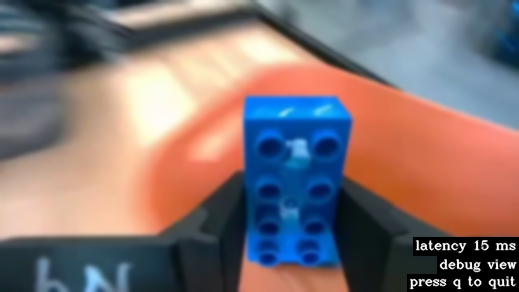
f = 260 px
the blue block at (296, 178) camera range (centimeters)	8.4
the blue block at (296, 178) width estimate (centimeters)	3.1
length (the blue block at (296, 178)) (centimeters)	6.3
